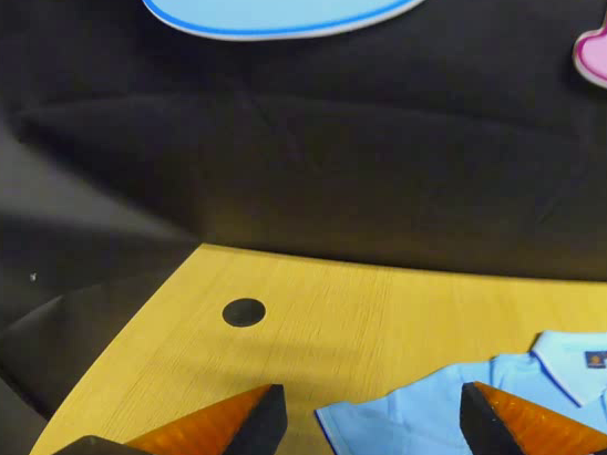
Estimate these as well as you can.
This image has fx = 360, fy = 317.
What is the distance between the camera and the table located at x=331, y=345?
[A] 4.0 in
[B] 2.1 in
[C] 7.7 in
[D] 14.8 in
[D]
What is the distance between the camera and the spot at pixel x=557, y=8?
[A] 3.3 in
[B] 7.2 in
[B]
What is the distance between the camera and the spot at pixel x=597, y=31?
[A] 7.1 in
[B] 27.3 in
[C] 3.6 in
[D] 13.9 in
[A]
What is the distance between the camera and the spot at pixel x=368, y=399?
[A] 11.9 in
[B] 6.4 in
[A]
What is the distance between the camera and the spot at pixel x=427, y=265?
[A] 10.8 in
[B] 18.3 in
[B]
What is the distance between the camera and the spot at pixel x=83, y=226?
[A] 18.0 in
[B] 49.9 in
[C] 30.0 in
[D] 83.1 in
[A]
